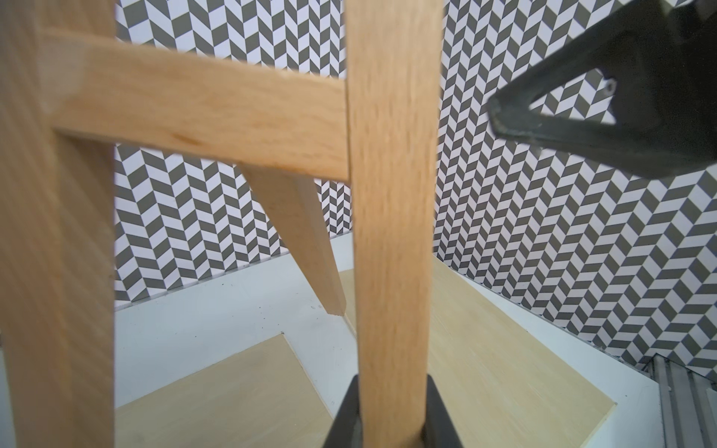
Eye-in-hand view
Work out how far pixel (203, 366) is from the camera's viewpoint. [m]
0.346 m
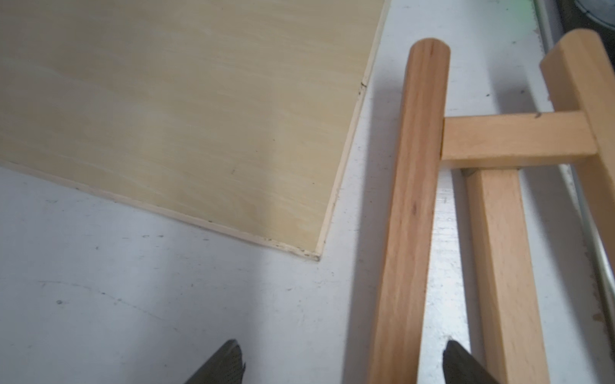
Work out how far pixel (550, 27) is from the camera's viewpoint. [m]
0.149 m
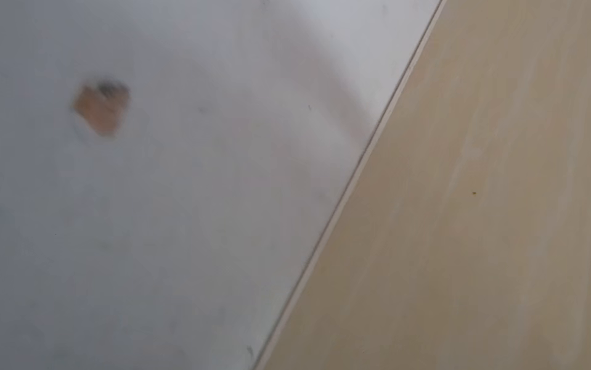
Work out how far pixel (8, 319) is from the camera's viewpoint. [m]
0.091 m
